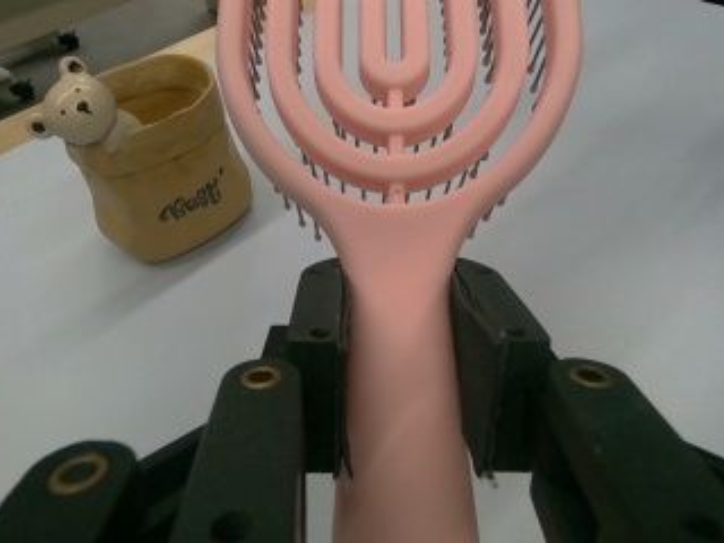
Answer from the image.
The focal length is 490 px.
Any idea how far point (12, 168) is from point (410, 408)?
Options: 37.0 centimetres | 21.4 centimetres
37.0 centimetres
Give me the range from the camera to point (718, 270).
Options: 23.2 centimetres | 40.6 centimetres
23.2 centimetres
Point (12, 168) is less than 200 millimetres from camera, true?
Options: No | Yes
No
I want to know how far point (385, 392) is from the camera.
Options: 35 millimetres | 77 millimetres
77 millimetres
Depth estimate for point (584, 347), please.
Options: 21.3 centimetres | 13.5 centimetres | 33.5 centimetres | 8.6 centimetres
21.3 centimetres
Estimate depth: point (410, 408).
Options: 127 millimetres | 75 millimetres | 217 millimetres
75 millimetres
